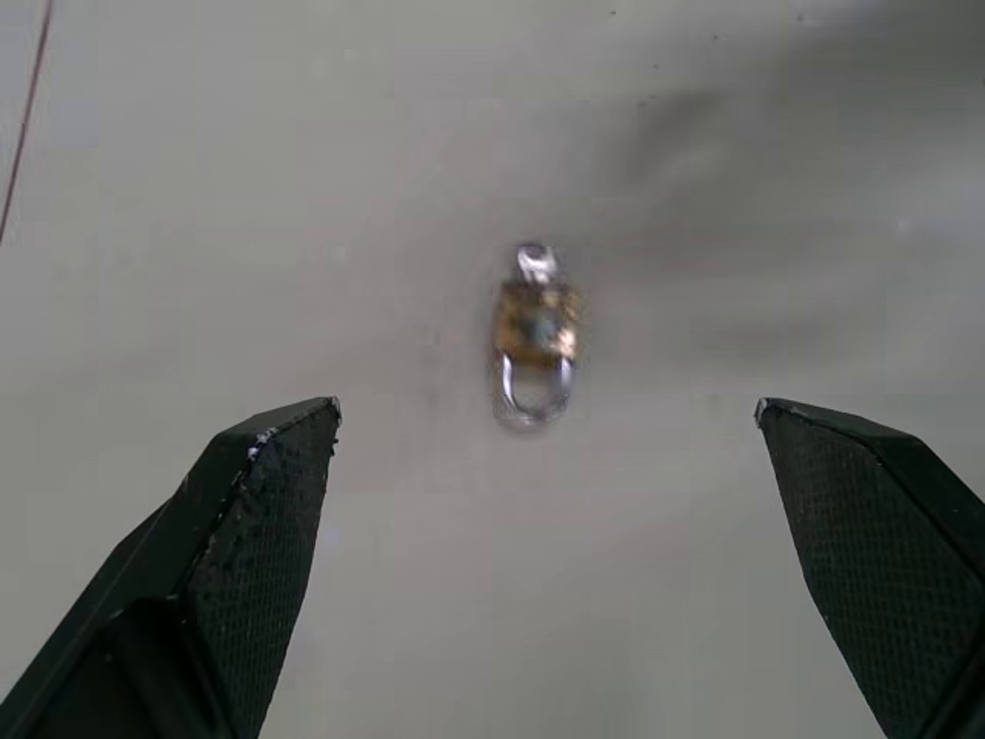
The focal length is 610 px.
1. In the real world, how wide is the small brass padlock at (x=534, y=337) in meters? No need to be exact. Leave out the unit.
0.02
2. The small brass padlock at (x=534, y=337) — depth in meters? No need to be exact. Leave out the unit.
0.17
